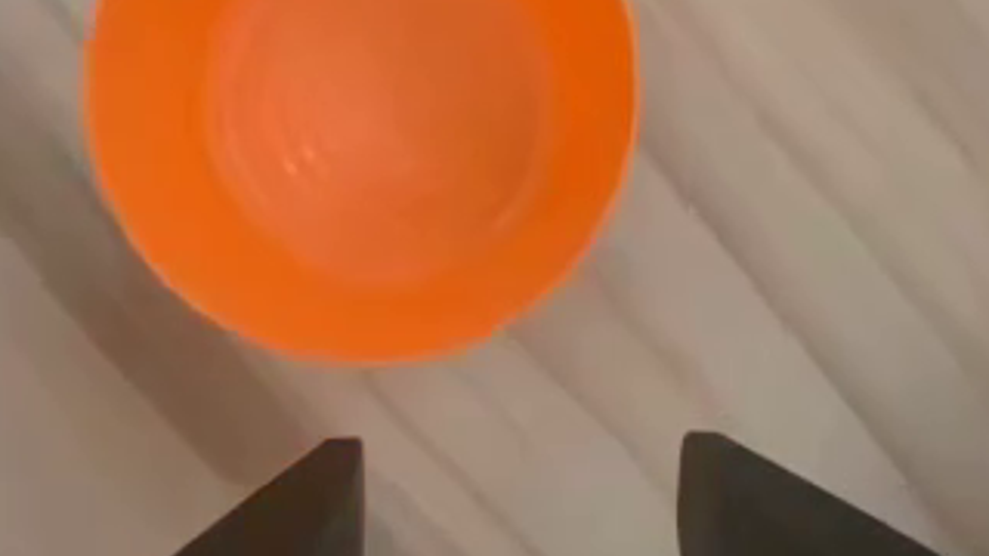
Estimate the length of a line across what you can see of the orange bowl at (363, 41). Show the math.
True span ≈ 11.8 cm
Edges: (88, 83), (635, 83)
Apparent span = 635 − 88 = 547 px
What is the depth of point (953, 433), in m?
0.261
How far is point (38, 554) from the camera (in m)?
0.279
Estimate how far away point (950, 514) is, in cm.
26.4
